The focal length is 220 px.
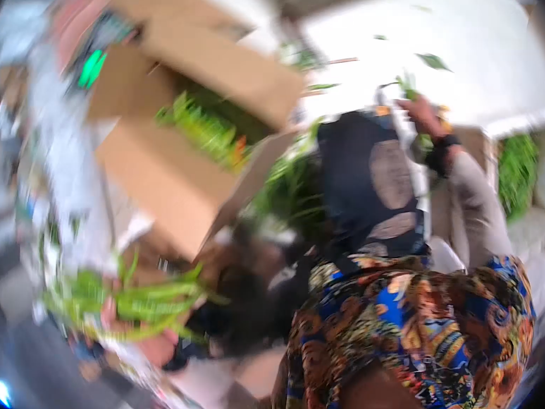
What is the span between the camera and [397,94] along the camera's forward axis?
480mm

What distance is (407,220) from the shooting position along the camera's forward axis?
0.229 metres

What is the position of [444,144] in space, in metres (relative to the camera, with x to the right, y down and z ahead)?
(0.331, -0.109, 0.305)

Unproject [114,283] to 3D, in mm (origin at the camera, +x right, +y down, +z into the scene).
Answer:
(-239, 126, 250)

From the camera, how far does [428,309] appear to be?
0.557 feet

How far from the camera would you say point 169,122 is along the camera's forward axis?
48.5 centimetres

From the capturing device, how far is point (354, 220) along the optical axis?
0.234m

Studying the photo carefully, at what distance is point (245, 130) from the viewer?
446 mm

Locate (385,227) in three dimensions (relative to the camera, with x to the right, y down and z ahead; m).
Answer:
(0.133, 0.029, 0.231)

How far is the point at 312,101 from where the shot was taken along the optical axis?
523 mm

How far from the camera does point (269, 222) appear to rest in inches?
27.96

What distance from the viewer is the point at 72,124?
1.979 ft
